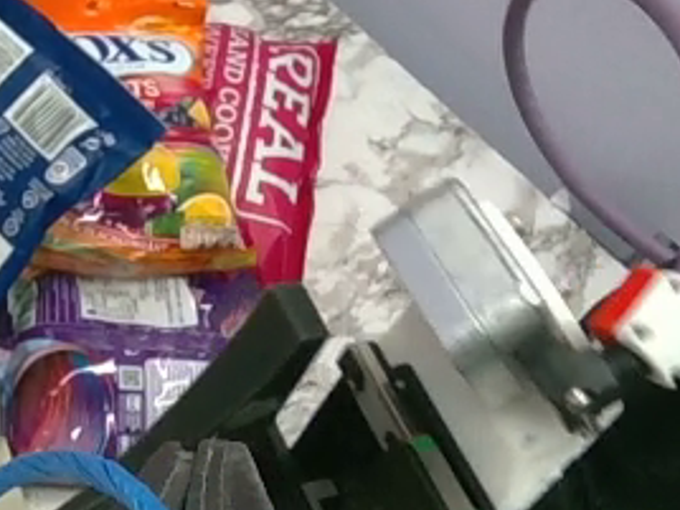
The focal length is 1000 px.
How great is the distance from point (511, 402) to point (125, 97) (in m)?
0.274

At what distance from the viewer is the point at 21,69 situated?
17.77 inches

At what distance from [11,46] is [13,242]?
9.3 centimetres

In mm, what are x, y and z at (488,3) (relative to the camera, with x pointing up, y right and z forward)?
(179, 104, 744)

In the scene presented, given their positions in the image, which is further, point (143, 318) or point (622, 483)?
point (143, 318)

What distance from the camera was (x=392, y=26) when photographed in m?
0.776

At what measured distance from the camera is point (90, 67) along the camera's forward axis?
0.453 meters

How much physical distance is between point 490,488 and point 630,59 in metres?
0.541

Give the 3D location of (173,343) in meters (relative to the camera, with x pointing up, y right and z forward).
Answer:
(-0.044, -0.082, 0.481)

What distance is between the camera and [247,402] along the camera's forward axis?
0.870 feet

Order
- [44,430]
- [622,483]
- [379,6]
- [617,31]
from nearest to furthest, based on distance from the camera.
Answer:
[622,483], [44,430], [617,31], [379,6]

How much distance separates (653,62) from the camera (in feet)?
2.331

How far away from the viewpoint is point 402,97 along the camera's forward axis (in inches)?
29.04

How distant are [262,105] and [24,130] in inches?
6.44

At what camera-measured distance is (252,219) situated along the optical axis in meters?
0.542

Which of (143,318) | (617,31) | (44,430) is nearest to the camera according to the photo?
(44,430)

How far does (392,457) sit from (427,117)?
516mm

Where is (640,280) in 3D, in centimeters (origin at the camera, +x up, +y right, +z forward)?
(-0.6, 6.2, 21.4)

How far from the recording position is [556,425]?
0.747 ft

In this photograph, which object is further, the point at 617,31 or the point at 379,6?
the point at 379,6

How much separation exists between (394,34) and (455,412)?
571mm

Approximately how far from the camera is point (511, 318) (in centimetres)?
20.6

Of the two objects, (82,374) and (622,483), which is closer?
(622,483)
